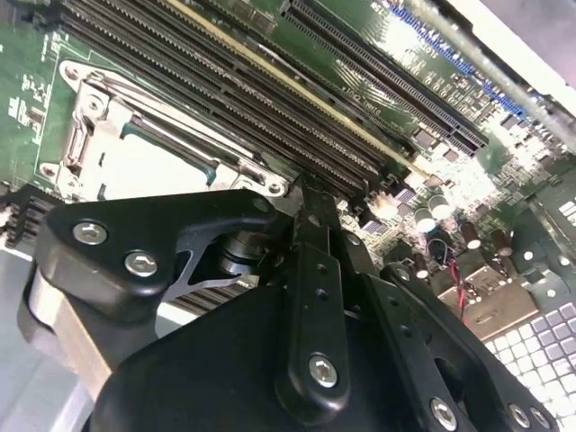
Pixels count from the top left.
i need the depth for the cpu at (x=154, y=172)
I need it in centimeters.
15.7 centimeters
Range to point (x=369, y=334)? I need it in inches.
3.4 inches
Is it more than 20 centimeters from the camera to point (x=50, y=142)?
no
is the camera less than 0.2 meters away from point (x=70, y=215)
yes
